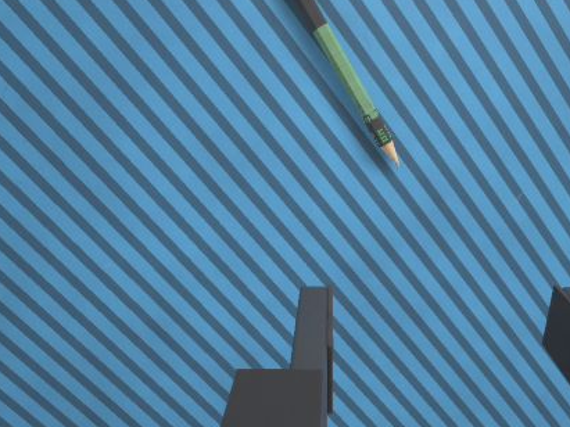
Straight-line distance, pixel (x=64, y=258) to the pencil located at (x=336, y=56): 18.4 cm.
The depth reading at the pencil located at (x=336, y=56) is 22.7 cm.
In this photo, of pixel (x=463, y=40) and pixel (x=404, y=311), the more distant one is pixel (x=404, y=311).
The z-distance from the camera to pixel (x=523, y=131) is 24.4 cm.
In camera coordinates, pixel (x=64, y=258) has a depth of 26.0 cm.
